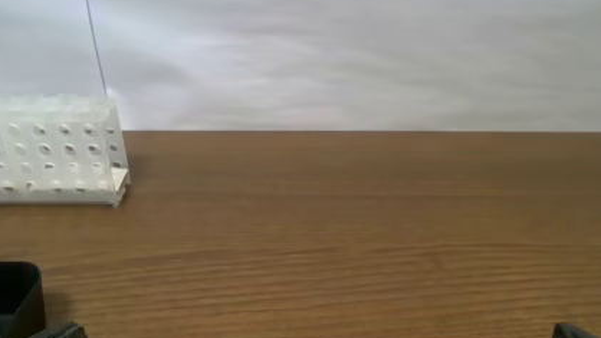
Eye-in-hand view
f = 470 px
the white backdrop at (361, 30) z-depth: 23 in.
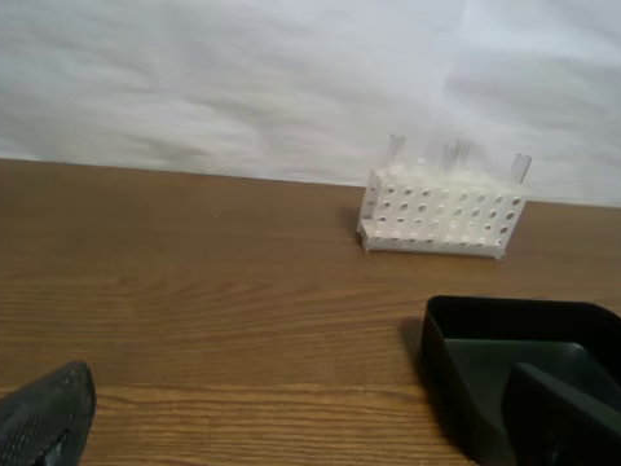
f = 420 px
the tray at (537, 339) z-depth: 15 in.
